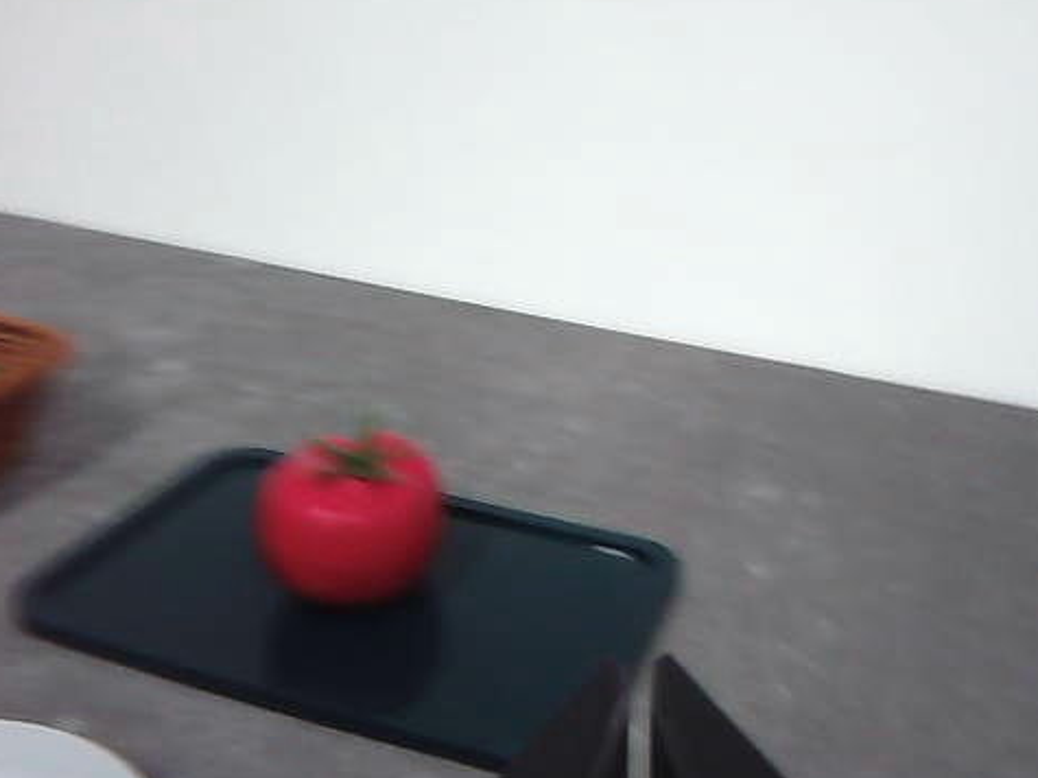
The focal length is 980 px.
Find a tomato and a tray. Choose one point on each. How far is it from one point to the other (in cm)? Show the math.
Tomato: pixel (346, 505), depth ≈ 41.2 cm
Tray: pixel (453, 669), depth ≈ 41.4 cm
Offset in the image plane ≈ 8.2 cm
Depth offset = 41.4 - 41.2 = 0.2 cm
Distance = √(offset in the image plane² + depth offset²) = √(8.2² + 0.2²) = 8.2 cm
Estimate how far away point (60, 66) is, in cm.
79.6
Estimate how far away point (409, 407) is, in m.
0.624
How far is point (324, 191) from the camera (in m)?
0.781
